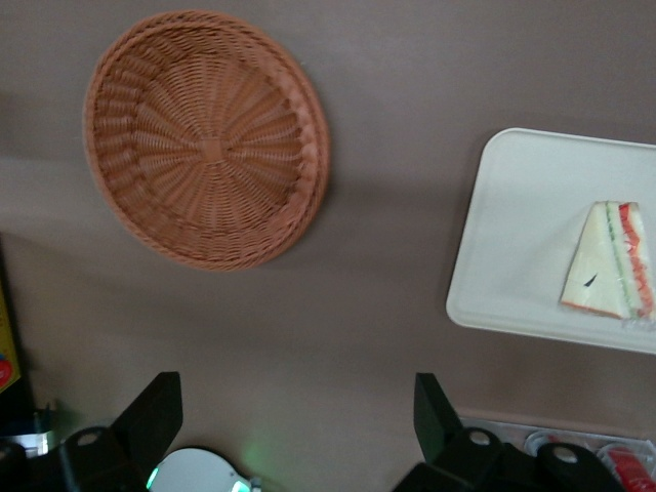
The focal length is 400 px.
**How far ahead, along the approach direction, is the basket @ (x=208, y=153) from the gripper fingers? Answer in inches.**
14.2

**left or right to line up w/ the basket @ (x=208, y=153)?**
left

